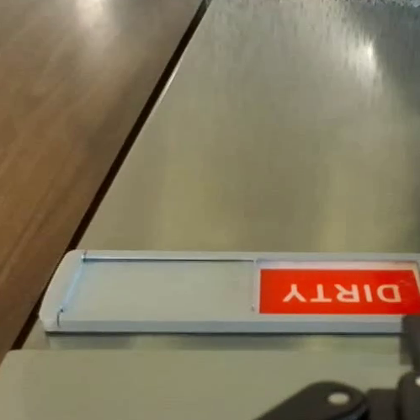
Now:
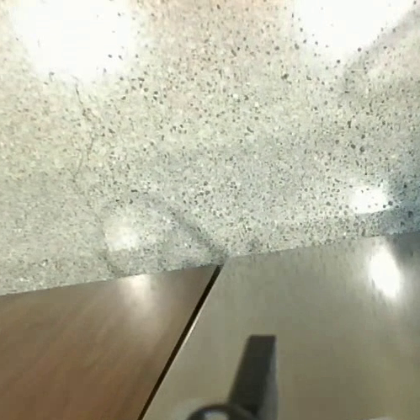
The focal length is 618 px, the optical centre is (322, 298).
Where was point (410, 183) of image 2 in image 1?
out of view
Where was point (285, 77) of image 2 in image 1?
out of view
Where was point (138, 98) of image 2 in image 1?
out of view
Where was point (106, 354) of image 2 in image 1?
[61, 86]
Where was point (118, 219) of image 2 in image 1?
out of view
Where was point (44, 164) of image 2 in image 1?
out of view
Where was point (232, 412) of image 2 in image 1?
on the gripper
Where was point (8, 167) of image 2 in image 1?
out of view
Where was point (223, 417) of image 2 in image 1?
on the gripper
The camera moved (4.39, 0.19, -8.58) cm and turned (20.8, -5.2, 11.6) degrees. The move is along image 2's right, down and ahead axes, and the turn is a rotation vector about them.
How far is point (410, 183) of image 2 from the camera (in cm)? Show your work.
In image 1: out of view, so can't triangulate
Depth by eye: about 97.1 cm
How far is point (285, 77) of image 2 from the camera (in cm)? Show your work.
In image 1: out of view, so can't triangulate
Depth by eye: about 92.3 cm
